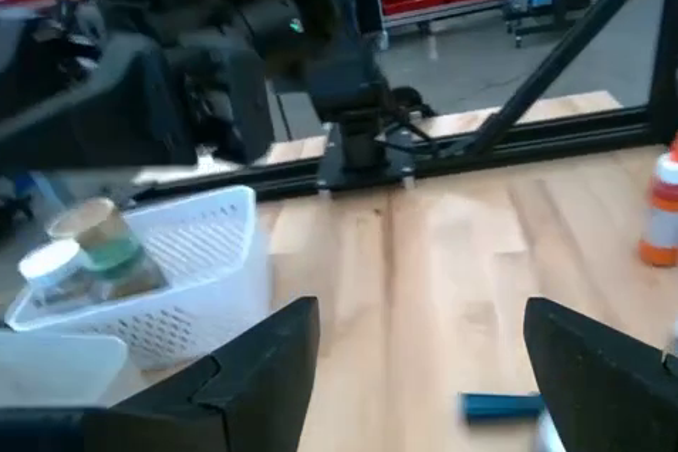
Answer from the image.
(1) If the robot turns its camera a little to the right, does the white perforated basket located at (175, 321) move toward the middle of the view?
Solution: No
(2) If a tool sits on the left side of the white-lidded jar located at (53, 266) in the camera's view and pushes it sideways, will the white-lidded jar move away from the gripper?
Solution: No
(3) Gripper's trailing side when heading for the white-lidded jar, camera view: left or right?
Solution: Right
